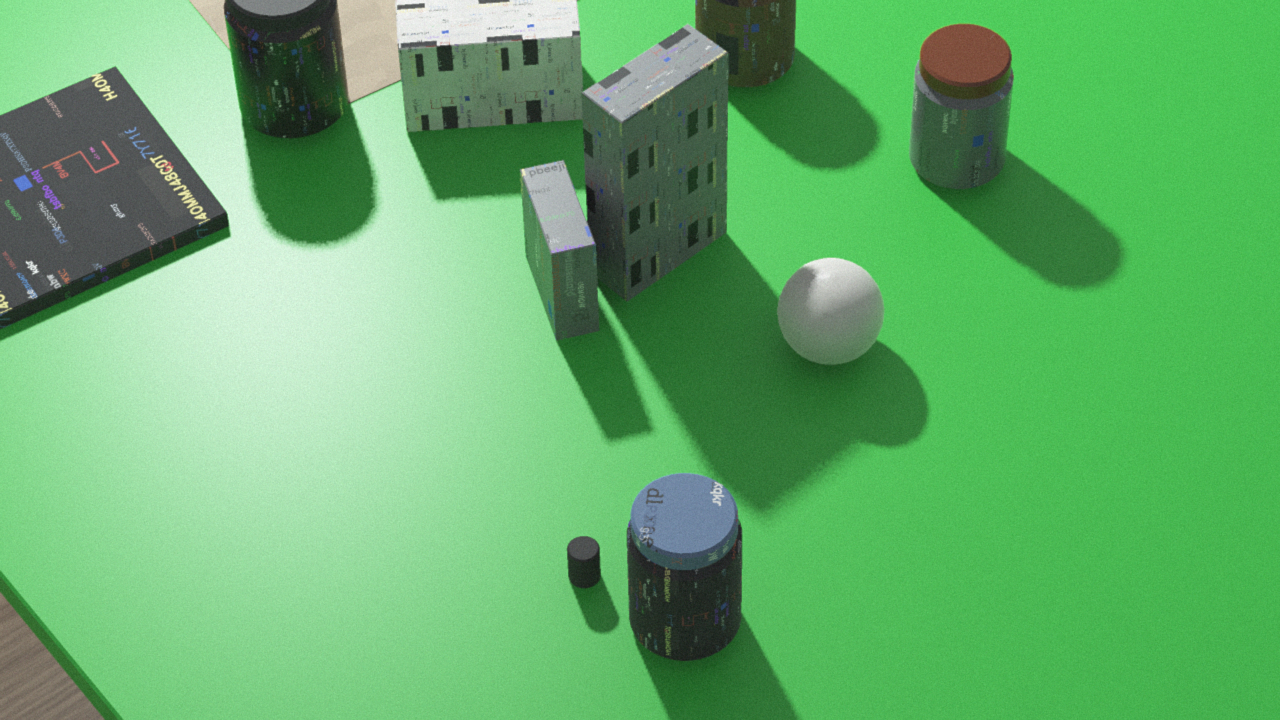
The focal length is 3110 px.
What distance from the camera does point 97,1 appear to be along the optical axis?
218.8 cm

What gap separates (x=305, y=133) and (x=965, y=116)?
0.442m

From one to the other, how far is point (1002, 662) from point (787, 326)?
25.9 cm

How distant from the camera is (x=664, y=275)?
200.9 cm

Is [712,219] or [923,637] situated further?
[712,219]

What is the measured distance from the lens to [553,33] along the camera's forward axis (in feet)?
6.711

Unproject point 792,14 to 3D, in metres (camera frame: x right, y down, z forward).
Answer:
(0.102, -0.232, 2.089)

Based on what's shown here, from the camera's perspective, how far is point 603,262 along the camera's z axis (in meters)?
1.990

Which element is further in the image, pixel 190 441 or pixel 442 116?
pixel 442 116

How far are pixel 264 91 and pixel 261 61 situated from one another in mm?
28

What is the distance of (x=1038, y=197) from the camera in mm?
2050

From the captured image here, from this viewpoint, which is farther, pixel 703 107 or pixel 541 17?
pixel 541 17

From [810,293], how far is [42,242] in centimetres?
50.6

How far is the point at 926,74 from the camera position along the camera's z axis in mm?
1994

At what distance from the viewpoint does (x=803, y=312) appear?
1.916 m

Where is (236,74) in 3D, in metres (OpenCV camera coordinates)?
(-0.269, -0.190, 2.069)

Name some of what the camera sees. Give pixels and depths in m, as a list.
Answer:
- box [560,250]: 1.915 m
- ball [831,311]: 1.910 m

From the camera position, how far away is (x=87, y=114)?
209.7 cm
